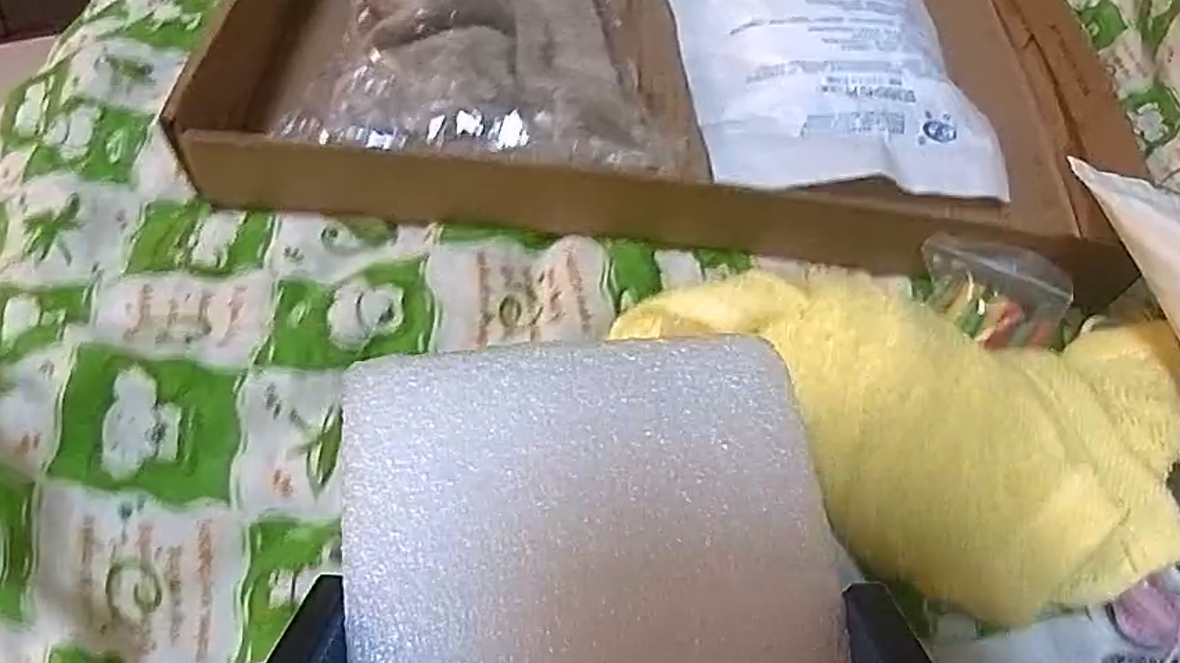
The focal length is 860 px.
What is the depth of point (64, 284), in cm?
20.0
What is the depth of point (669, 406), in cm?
12.2
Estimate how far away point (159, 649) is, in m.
0.160
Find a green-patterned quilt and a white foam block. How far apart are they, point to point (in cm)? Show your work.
Green-patterned quilt: pixel (89, 514), depth: about 16.3 cm
White foam block: pixel (596, 638), depth: about 10.6 cm
Difference in the image plane: about 11.2 cm
Depth difference = 16.3 - 10.6 = 5.7 cm
Total distance = sqrt(difference in the image plane^2 + depth difference^2) = sqrt(11.2^2 + 5.7^2) = 12.6 cm
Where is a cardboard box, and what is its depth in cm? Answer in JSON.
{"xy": [1011, 39], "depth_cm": 31.0}
